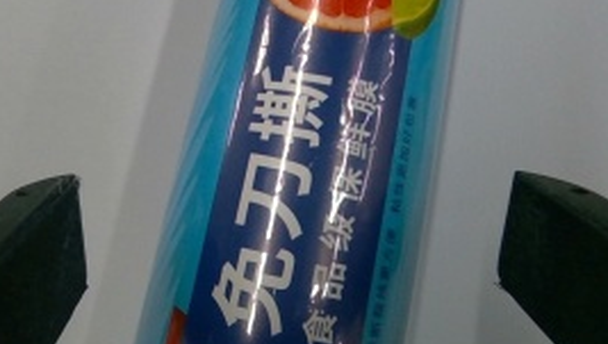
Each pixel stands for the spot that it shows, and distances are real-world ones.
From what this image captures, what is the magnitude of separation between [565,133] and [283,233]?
10.4cm

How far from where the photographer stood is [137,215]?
0.147 metres

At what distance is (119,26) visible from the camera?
0.159 metres

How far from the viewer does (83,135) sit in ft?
0.497

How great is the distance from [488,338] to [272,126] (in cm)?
9.3

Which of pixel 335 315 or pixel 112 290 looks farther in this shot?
pixel 112 290

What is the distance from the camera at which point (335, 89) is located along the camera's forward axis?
0.094m

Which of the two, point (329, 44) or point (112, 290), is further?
point (112, 290)

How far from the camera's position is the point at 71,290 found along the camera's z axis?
8.4 cm

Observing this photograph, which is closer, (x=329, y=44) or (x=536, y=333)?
(x=329, y=44)

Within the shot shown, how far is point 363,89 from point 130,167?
8.7 centimetres

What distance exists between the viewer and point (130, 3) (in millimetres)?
160

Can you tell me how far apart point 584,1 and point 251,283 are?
139mm

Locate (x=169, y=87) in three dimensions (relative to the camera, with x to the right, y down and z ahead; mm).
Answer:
(-43, -27, 155)

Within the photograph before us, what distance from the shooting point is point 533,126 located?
15.4 centimetres

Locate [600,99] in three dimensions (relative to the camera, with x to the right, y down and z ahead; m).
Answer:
(0.085, -0.021, 0.155)

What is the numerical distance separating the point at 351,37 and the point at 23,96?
0.386ft

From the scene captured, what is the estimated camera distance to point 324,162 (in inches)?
3.60

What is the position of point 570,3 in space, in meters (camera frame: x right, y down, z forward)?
(0.080, -0.051, 0.161)

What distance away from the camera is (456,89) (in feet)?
0.510

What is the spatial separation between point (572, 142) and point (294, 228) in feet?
0.338
